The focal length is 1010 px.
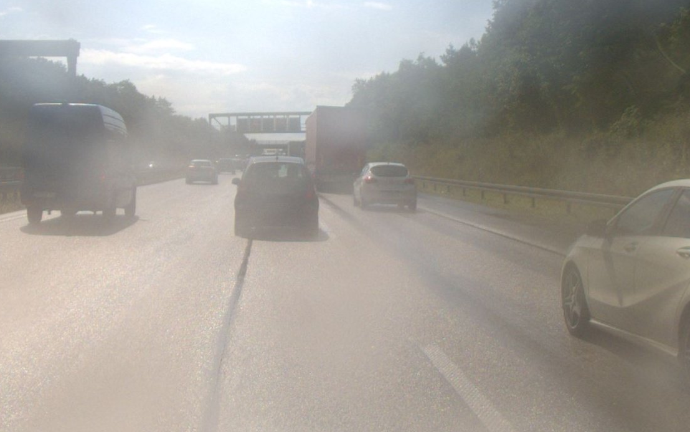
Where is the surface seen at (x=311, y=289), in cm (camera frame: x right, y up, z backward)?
(-41, -85, -1225)

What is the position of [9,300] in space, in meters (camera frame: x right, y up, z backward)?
(-3.65, -0.87, -10.81)

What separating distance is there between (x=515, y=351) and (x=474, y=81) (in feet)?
219

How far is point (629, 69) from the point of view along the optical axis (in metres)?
42.7

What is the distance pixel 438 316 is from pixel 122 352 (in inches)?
137

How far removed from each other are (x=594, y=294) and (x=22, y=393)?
191 inches

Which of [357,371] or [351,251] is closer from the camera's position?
[357,371]

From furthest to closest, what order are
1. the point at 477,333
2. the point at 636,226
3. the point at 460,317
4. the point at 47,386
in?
the point at 460,317, the point at 477,333, the point at 636,226, the point at 47,386

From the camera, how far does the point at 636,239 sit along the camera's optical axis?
8.16 m

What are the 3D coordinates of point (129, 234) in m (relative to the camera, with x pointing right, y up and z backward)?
(-4.35, -0.35, -20.12)

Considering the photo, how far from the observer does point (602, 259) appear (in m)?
8.65

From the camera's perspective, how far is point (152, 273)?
13669 millimetres

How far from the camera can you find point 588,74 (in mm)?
44936

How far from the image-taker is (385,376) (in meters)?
7.27

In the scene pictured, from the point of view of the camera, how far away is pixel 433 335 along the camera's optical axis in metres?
8.99

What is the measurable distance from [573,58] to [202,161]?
23760mm

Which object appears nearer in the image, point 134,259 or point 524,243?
point 134,259

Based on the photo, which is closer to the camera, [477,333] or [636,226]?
[636,226]

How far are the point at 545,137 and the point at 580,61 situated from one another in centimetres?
443

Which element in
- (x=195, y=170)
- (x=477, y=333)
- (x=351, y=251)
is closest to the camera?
(x=477, y=333)

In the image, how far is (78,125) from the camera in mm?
21261

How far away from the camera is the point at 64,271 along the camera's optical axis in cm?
1351

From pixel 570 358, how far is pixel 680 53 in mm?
32101
